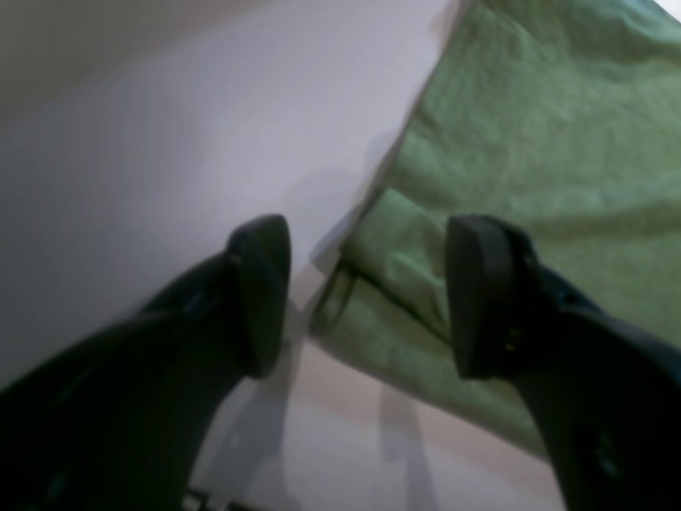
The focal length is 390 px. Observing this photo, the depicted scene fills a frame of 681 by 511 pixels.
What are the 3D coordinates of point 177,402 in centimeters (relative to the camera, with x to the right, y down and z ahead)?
(-2.9, 2.7, 7.2)

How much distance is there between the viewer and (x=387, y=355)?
186 mm

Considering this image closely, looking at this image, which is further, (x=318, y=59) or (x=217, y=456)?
(x=318, y=59)

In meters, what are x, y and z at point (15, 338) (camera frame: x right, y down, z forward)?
(-0.137, 0.035, 0.175)

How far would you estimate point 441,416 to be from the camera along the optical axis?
0.191 m

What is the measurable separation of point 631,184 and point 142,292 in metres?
0.302

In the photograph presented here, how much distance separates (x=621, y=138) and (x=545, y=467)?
223 mm

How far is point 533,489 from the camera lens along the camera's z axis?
18.9cm

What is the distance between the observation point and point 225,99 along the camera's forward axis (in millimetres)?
214

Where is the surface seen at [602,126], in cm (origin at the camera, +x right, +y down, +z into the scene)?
(18.3, -9.0, 25.3)

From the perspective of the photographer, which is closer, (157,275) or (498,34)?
(157,275)

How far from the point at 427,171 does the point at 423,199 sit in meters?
0.017

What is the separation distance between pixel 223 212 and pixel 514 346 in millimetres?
157

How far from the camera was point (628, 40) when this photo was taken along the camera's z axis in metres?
0.271

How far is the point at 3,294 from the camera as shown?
0.178 metres

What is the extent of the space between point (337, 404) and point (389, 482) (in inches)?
1.77

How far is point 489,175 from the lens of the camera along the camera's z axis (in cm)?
22.7

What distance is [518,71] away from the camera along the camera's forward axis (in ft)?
0.818

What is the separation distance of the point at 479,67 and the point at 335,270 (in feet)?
0.548

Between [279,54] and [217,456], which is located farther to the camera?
[279,54]

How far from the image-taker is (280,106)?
21.8cm
